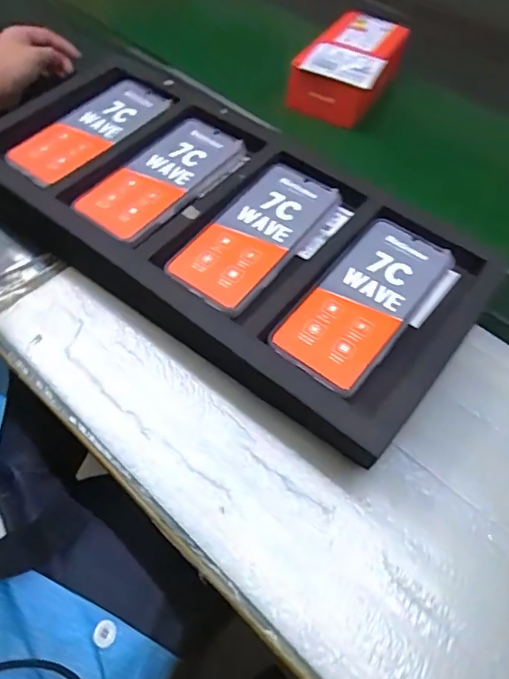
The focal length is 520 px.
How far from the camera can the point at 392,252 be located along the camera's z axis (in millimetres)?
436

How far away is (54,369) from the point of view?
1.458 ft

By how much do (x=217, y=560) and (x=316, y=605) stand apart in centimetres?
7.3

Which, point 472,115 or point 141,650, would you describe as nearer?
point 141,650

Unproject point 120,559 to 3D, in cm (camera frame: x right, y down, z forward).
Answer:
(-12.4, 20.3, 47.9)

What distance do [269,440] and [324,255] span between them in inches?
6.55

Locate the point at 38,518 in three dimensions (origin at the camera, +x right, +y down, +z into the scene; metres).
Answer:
(-0.187, 0.154, 0.447)

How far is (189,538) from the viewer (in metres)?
0.373

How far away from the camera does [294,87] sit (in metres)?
0.653

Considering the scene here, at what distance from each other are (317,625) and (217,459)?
133 millimetres

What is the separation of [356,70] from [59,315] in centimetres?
44.3

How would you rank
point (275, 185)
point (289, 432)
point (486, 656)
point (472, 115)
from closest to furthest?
1. point (486, 656)
2. point (289, 432)
3. point (275, 185)
4. point (472, 115)

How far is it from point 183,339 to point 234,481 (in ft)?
0.435

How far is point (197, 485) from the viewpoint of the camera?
1.287 feet

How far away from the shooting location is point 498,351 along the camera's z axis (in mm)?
454

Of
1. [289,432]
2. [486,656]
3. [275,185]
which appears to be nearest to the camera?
[486,656]

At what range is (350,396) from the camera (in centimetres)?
36.7

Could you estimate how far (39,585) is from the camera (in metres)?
0.408

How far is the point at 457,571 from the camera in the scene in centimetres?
35.9

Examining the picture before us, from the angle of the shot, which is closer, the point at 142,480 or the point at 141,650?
the point at 142,480

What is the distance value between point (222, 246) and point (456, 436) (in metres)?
0.246

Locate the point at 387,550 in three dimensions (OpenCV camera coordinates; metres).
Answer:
(0.094, 0.149, 0.368)

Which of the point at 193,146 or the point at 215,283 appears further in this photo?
the point at 193,146
